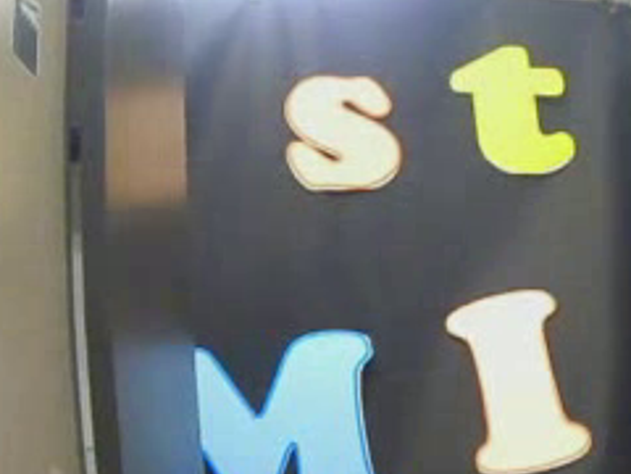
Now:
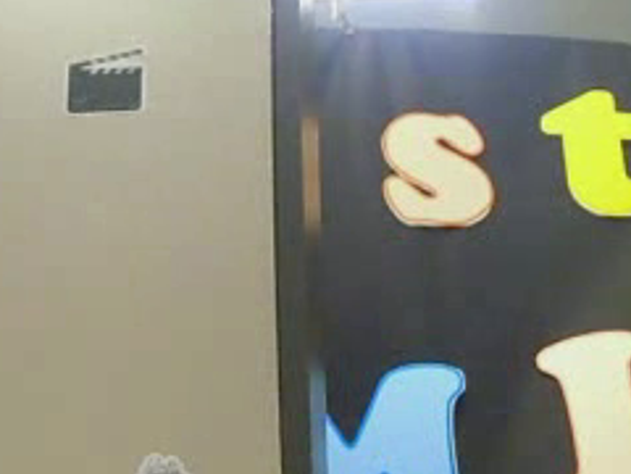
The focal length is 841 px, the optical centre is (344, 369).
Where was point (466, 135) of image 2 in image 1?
[373, 96]
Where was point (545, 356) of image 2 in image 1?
[455, 319]
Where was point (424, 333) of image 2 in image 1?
[329, 299]
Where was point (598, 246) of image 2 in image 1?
[510, 205]
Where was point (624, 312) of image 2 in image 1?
[537, 272]
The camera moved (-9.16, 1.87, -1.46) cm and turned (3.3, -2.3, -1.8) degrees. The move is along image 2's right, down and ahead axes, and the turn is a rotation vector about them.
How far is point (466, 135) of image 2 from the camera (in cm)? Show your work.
Match in image 1: (373, 96)
Lens distortion: too large to triangulate
Estimated depth ≈ 135.4 cm
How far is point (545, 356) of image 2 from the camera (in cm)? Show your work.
Match in image 1: (455, 319)
Lens distortion: too large to triangulate
Estimated depth ≈ 123.4 cm
